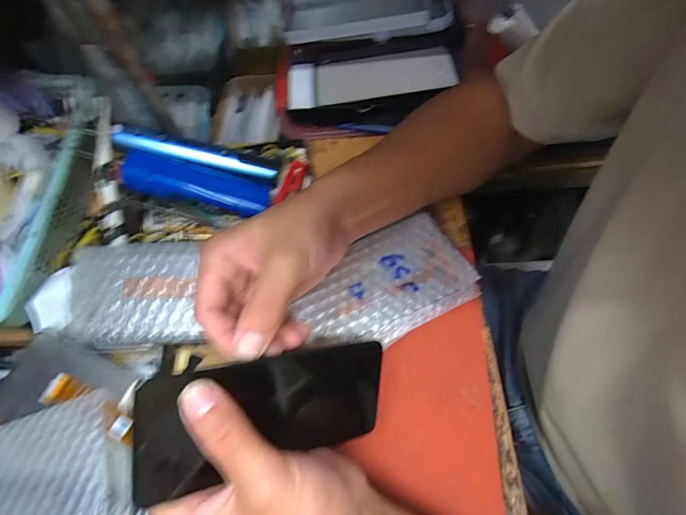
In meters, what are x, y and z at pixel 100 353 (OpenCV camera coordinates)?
(-0.194, 0.077, 0.297)

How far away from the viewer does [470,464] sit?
28.2 cm

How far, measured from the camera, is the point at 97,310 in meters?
0.315

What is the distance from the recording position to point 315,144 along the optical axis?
42.4cm

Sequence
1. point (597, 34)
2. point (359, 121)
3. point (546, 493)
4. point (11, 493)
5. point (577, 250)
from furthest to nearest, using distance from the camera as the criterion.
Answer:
point (359, 121), point (546, 493), point (577, 250), point (597, 34), point (11, 493)

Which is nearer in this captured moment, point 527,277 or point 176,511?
point 176,511

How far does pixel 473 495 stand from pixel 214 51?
0.710 m

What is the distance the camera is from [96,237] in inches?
14.81

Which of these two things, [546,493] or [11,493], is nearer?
[11,493]

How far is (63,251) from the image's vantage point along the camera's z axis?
34.8 centimetres

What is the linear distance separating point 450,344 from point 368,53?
0.371 m

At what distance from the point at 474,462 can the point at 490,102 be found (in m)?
0.310

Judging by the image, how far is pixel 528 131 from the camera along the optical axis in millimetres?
338

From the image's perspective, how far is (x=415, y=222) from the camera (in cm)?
34.8

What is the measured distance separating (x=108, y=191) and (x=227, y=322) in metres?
0.200

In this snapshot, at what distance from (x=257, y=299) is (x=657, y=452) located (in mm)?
284

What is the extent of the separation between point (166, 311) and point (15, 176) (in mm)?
209

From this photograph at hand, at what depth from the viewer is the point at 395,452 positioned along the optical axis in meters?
0.286

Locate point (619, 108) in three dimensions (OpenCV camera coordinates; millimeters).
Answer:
(207, -111, 278)

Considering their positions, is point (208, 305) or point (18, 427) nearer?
point (208, 305)

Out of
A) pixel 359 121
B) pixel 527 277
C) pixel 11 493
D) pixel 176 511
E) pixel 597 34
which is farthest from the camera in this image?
pixel 527 277

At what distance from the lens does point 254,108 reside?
572 millimetres

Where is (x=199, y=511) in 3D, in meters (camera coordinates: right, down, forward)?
(-0.075, 0.133, 0.195)
